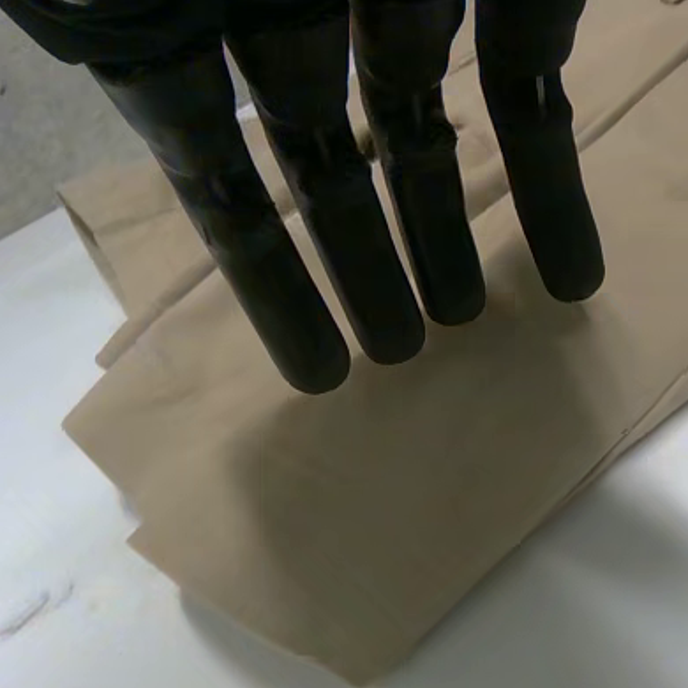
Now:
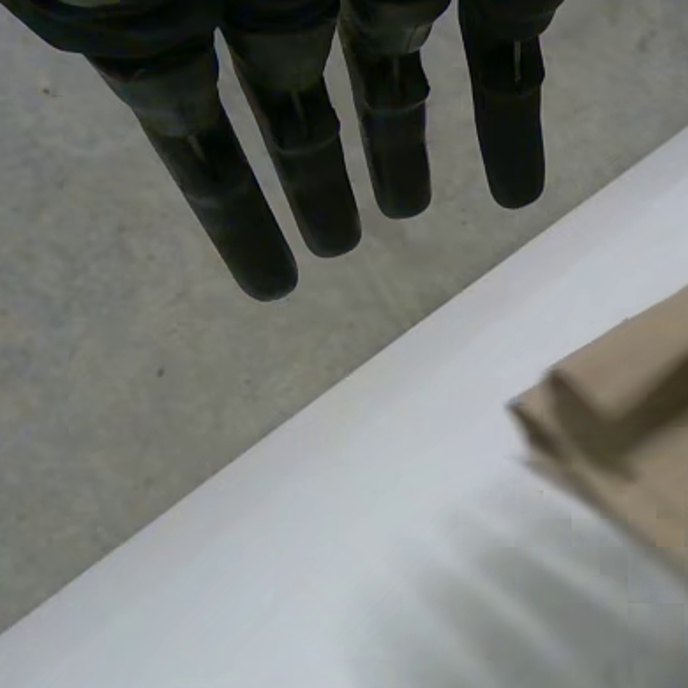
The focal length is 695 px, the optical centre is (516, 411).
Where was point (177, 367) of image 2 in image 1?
[22, 88]
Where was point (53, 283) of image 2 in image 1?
out of view
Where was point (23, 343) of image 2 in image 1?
out of view
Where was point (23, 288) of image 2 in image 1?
out of view
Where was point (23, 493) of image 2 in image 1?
out of view
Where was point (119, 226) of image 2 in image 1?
out of view
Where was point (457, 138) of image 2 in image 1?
out of view
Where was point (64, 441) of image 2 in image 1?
out of view
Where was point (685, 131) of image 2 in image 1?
out of view
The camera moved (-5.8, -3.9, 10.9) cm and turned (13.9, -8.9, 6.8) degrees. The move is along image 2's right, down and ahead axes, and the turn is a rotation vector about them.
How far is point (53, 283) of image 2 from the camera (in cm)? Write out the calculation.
In image 1: out of view, so can't triangulate
Depth by eye ~ 54.9 cm
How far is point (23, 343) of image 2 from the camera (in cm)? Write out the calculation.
In image 1: out of view, so can't triangulate
Depth by eye ~ 54.5 cm
